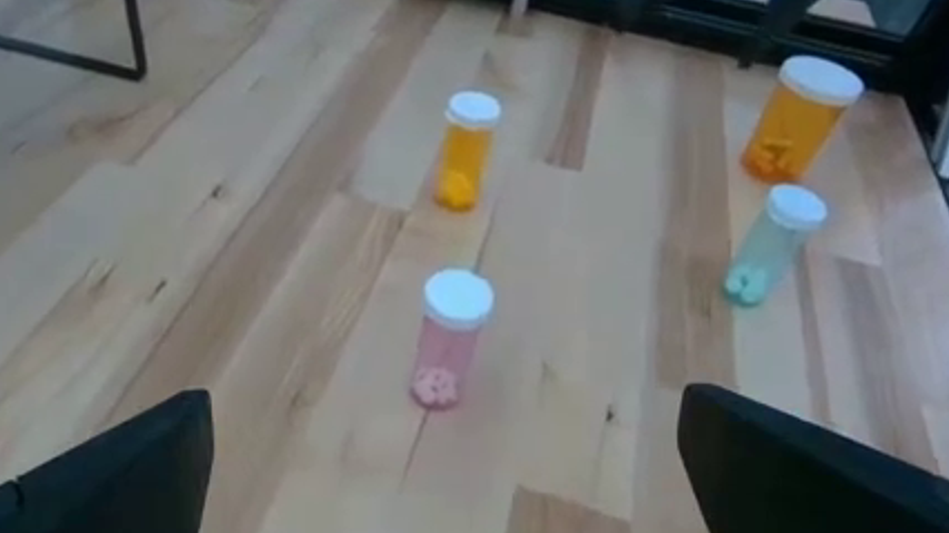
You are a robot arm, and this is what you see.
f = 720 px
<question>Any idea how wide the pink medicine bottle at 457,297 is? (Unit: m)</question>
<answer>Somewhere near 0.02 m.</answer>
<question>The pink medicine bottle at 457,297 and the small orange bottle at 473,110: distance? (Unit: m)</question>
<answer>It's about 0.14 m.</answer>
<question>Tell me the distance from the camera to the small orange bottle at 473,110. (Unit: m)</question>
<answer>I'd estimate 0.37 m.</answer>
